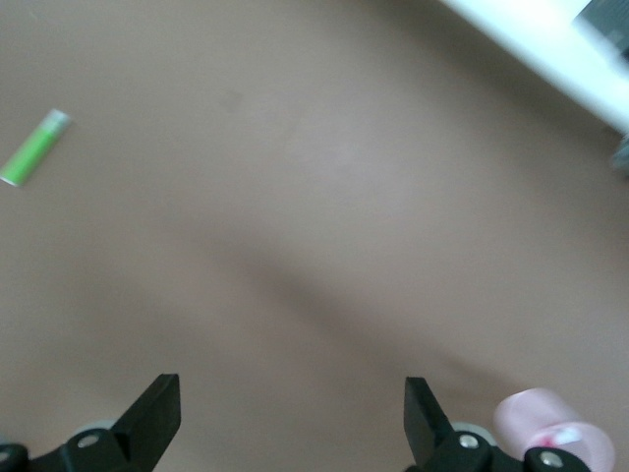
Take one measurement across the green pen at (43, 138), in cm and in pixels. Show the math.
Physical size ~ 13.5 cm
Endpoints: (6, 182), (65, 113)
Size in pixels = sqrt((65 - 6)**2 + (182 - 113)**2) = 91 px
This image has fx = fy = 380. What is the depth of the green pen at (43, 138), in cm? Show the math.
Distance = focal length * physical size / size in pixels = 380 * 13.5 / 91 = 56.4 cm
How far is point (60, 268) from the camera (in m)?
0.570
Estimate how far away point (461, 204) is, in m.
0.539
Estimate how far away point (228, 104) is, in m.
0.540
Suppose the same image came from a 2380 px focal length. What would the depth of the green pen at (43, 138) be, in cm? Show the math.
Distance = focal length * physical size / size in pixels = 2380 * 13.5 / 91 = 353.1 cm
